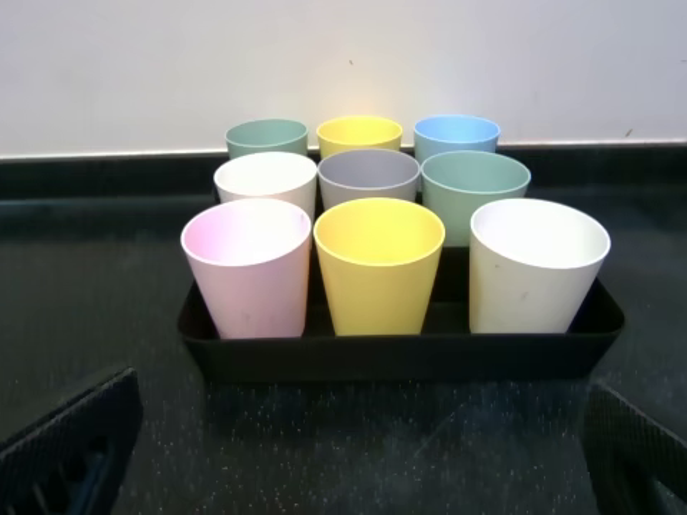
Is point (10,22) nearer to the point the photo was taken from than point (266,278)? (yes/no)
No.
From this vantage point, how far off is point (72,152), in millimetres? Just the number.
565
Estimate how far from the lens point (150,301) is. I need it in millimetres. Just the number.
386
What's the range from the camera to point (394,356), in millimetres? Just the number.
290
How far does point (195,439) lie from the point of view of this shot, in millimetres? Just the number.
273
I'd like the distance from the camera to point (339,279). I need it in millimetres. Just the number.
284
